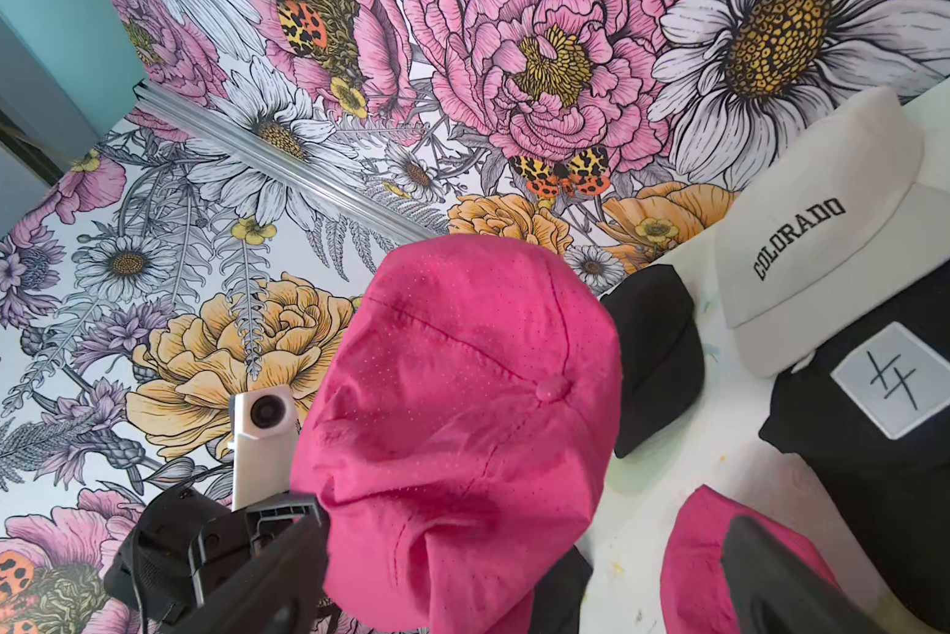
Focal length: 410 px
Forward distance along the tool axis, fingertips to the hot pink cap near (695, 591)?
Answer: 102 millimeters along the approach axis.
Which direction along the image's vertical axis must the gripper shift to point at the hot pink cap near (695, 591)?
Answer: Down, in the image.
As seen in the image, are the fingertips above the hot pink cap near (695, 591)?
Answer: Yes.
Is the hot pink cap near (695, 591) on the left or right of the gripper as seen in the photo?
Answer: Hmm, right.
